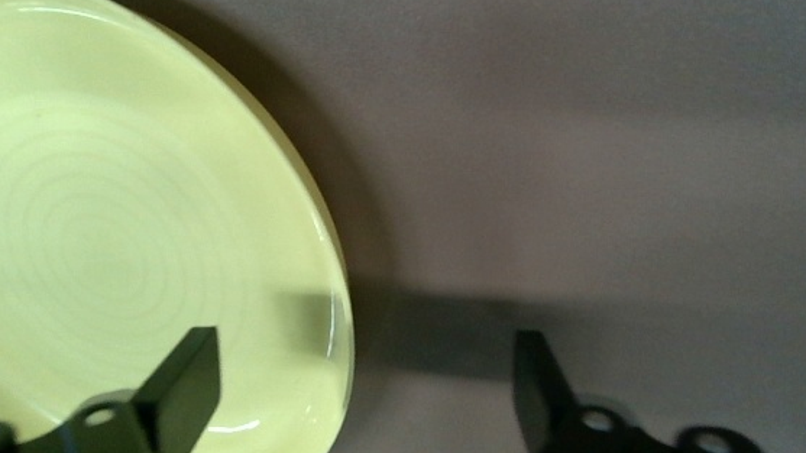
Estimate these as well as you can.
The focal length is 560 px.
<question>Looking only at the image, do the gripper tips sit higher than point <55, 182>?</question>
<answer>No.</answer>
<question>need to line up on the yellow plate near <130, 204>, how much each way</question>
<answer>73 mm left and 41 mm up in the tool frame.</answer>
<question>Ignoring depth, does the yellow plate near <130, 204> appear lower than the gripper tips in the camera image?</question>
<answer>No.</answer>
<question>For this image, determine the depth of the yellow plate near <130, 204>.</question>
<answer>The camera is 168 mm from the yellow plate near <130, 204>.</answer>
